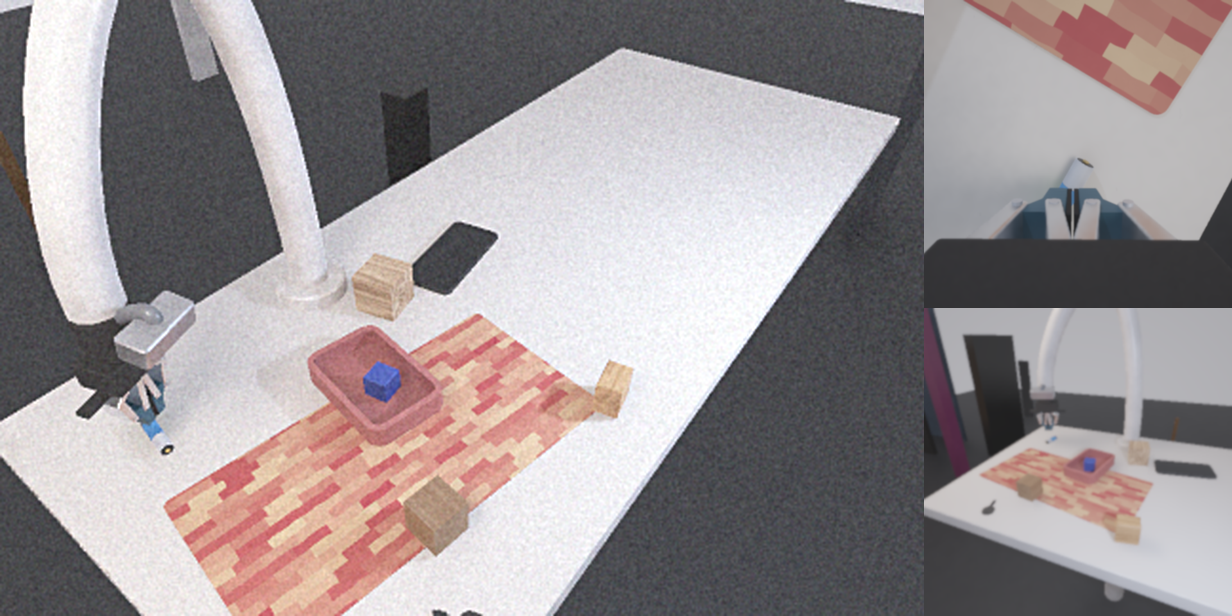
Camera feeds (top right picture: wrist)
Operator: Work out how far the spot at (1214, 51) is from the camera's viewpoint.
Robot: I'd say 155 millimetres.
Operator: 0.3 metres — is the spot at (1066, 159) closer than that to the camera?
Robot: Yes
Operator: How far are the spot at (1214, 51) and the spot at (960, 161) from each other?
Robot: Straight line: 187 millimetres.
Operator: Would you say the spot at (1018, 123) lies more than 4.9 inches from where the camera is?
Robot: Yes
